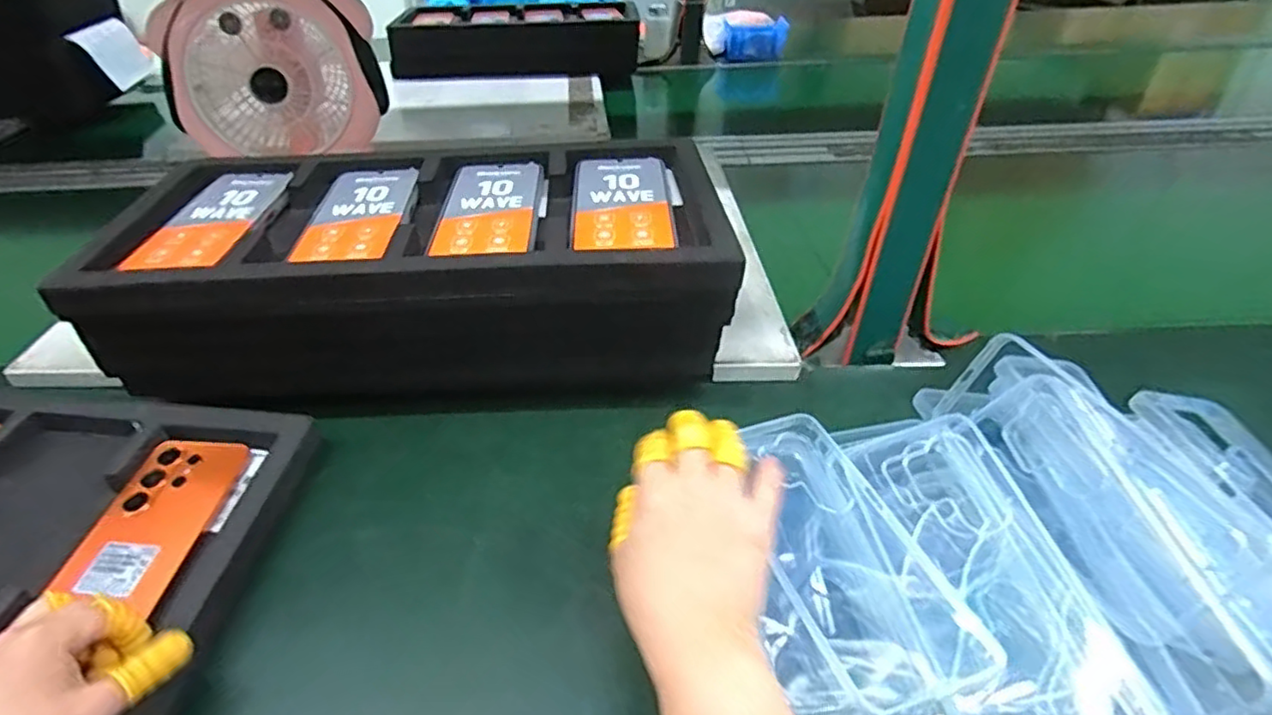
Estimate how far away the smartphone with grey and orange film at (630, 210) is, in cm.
52.8
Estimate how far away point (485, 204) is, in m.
0.527
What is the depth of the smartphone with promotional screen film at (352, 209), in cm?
53.2
